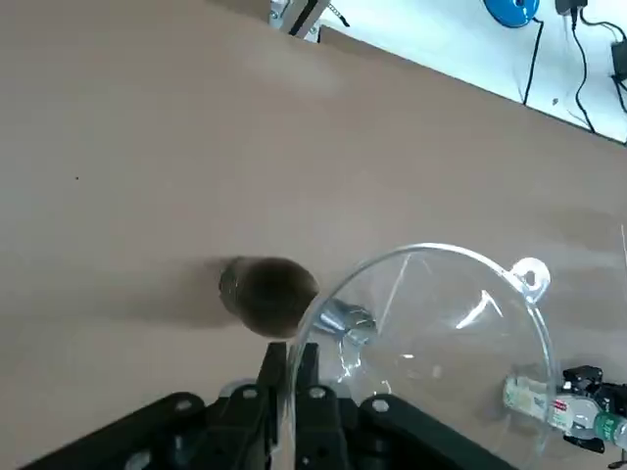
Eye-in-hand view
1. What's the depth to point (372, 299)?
18.5 cm
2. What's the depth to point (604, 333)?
81.1 cm
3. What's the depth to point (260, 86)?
52.9 cm
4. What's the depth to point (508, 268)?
70.7 cm
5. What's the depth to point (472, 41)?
69.0 cm
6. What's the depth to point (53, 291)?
42.7 cm
